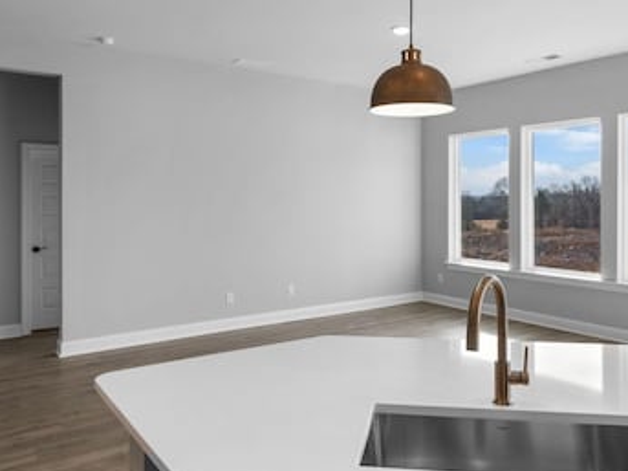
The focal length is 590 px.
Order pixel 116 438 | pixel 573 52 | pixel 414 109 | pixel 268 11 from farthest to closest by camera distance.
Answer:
1. pixel 573 52
2. pixel 268 11
3. pixel 116 438
4. pixel 414 109

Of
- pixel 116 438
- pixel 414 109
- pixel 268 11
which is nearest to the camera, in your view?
pixel 414 109

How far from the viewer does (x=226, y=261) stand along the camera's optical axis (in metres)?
6.23

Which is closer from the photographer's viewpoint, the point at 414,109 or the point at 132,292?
the point at 414,109

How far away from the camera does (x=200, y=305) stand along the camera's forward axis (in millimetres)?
6100

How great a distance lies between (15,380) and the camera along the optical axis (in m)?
4.75

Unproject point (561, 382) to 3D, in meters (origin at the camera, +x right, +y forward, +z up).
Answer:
(0.74, 1.72, -0.43)

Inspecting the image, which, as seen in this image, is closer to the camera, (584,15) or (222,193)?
(584,15)

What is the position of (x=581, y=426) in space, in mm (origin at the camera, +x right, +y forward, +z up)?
(693, 1500, -490)

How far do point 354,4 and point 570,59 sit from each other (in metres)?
2.64

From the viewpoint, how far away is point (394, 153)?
7.41 m

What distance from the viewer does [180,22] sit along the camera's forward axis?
15.1 feet

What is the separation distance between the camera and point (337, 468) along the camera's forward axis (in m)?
1.24

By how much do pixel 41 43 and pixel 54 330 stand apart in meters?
2.89

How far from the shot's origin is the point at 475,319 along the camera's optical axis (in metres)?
1.44

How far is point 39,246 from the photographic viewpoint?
6.18m

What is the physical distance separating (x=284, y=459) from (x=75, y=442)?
2717 mm

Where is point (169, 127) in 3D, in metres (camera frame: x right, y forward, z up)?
(-1.38, 5.80, 1.06)

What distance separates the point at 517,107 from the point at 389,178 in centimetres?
182

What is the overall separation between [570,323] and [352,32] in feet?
11.9

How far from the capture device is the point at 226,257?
6.22 m

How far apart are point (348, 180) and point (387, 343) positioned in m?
4.88
